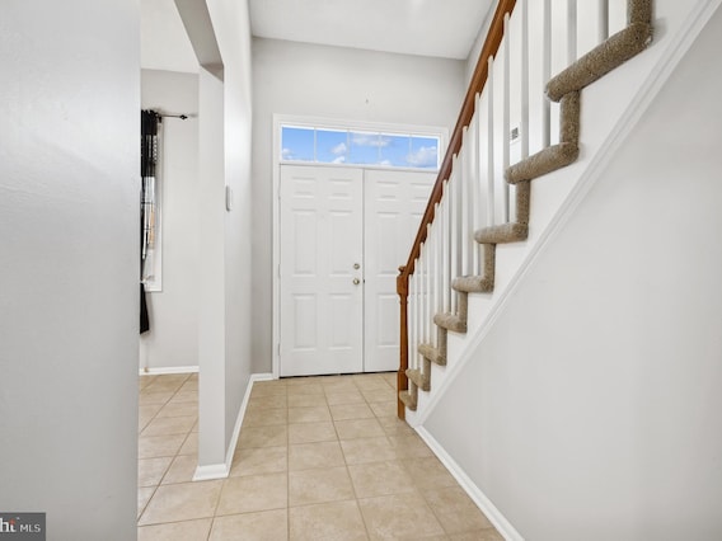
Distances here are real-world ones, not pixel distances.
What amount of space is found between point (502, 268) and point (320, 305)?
8.37ft

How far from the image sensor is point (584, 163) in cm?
101

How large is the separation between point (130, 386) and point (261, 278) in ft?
9.22

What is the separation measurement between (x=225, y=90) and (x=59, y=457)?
1926 mm

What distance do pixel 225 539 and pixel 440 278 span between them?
155cm

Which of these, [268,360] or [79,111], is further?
[268,360]

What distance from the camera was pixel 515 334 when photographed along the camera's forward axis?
1.46m

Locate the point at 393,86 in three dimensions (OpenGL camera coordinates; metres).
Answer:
(0.35, 1.97, -3.82)

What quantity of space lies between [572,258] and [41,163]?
1.34 meters

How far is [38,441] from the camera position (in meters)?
0.53

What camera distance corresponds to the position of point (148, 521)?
1.57 meters

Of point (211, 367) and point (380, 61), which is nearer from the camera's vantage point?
point (211, 367)

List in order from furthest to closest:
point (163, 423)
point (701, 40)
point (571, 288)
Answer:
point (163, 423) > point (571, 288) > point (701, 40)

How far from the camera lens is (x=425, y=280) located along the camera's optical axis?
7.83ft

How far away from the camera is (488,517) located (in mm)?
1557

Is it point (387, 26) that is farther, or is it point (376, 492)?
point (387, 26)

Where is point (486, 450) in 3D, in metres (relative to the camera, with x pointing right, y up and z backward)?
(0.58, -0.83, -1.64)

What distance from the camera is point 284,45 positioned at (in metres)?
3.59

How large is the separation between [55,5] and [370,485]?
2.02 meters

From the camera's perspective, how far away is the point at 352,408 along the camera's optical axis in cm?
282

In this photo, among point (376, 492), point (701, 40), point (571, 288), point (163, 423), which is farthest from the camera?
point (163, 423)

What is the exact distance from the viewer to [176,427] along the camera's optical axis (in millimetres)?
2525

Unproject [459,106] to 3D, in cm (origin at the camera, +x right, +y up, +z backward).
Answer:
(110, 184, -397)
